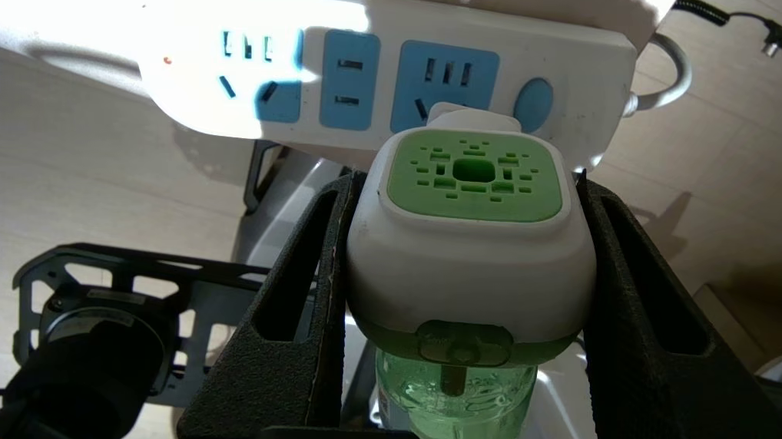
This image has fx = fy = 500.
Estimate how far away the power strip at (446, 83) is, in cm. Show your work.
Actual span ~ 18.9 cm
Edges: (140, 40), (623, 109)
Span in the image = sqrt((623 - 140)**2 + (109 - 40)**2) = 488 px
Depth = focal length * actual span / span in the image = 500 * 18.9 / 488 = 19.4 cm
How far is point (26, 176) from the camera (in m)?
1.024
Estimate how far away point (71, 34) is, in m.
0.187
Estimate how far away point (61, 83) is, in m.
0.933
